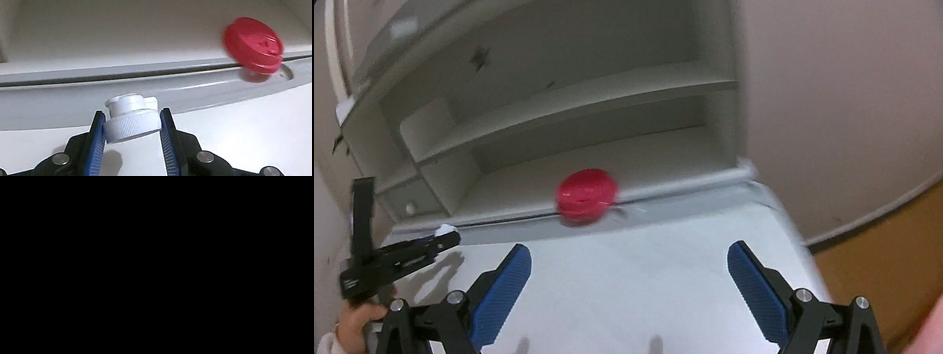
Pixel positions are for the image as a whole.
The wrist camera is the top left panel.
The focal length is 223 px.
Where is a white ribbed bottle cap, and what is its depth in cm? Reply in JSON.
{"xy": [131, 124], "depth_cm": 10.4}
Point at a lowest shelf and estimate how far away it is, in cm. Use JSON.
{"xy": [129, 29], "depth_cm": 25.1}
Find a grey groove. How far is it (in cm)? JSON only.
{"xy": [21, 102], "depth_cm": 16.7}
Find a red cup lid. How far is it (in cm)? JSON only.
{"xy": [254, 46], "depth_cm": 22.3}
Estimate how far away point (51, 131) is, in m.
0.154
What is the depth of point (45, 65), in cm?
19.7
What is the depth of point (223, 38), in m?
0.252
